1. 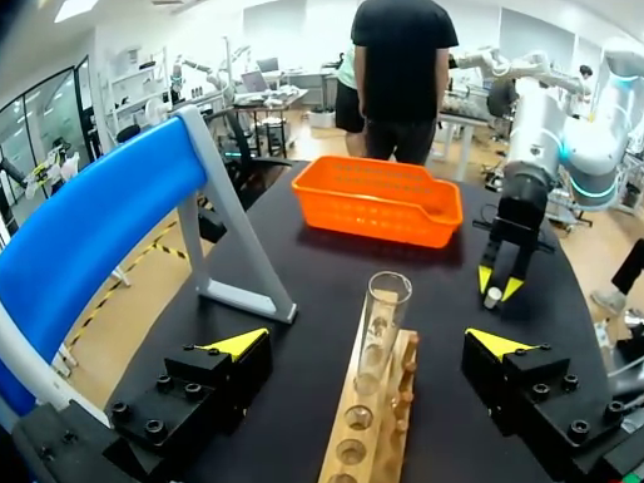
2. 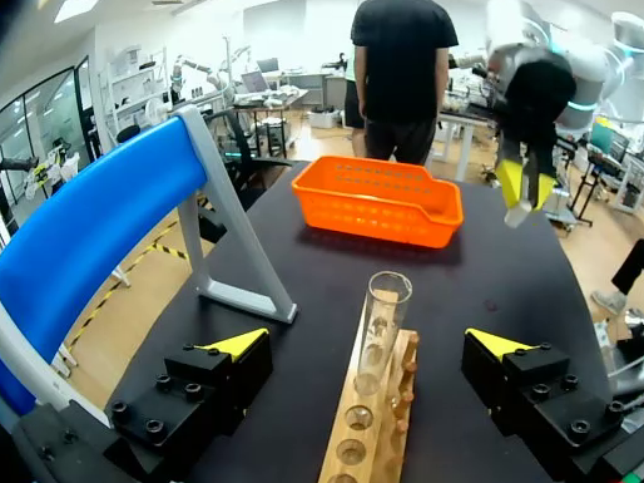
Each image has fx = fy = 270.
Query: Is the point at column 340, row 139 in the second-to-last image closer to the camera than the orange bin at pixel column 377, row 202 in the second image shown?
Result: no
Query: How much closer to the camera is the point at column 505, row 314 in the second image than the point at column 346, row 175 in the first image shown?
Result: 0.8 ft
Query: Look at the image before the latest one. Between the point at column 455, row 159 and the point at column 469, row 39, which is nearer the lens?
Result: the point at column 455, row 159
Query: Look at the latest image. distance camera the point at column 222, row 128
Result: approx. 9.2 ft
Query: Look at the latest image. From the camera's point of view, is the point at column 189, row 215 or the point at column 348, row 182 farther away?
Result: the point at column 348, row 182
